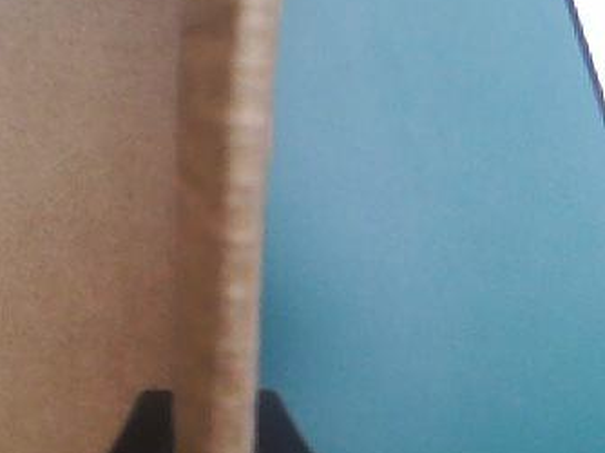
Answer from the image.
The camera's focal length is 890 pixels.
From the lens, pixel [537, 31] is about 251 mm away.
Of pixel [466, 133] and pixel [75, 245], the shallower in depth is pixel [75, 245].
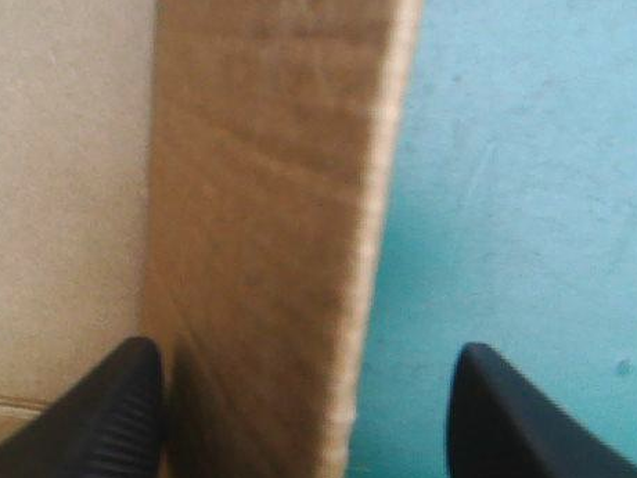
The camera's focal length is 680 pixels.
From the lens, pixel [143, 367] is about 106 mm away.
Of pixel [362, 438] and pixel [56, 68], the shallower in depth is pixel [56, 68].
